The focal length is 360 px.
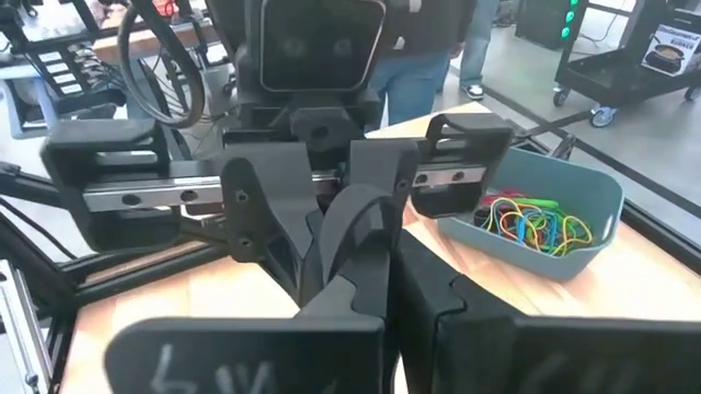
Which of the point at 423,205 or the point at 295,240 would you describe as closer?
the point at 295,240

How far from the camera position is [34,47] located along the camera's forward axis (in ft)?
4.472

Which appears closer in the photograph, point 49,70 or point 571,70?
point 49,70

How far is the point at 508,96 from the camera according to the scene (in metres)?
2.369

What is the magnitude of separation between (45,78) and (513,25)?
362.9 cm

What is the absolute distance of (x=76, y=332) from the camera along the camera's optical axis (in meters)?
0.435

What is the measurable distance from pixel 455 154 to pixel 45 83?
6.122ft

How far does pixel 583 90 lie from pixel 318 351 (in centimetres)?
255.0

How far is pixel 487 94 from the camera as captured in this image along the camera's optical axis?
2427 millimetres

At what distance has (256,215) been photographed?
0.138m

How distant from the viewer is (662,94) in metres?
2.045

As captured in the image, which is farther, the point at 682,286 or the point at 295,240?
the point at 682,286

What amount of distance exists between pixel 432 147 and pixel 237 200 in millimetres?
91

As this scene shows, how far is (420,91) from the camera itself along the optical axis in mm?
1031

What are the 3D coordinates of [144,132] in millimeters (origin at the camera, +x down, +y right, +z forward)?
(-23, -74, 128)

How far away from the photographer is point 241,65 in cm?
14.4

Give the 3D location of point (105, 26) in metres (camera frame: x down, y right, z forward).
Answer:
(-0.724, -1.040, 1.507)

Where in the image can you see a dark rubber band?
(347, 229)
